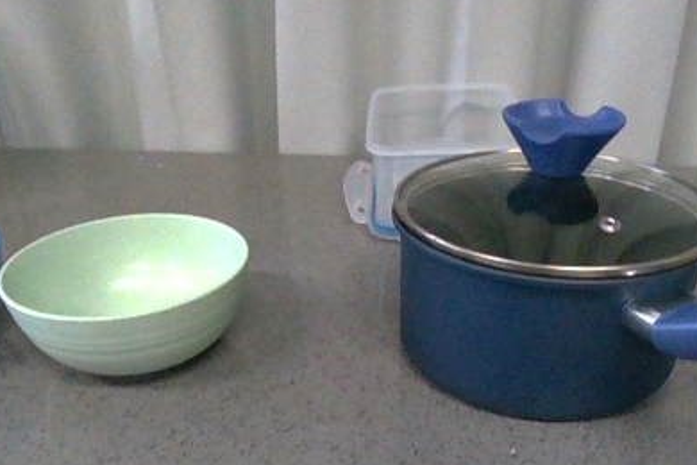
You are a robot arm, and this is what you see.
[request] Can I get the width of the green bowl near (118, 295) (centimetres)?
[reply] Around 12.3 cm.
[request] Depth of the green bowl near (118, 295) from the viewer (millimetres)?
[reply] Around 439 mm.
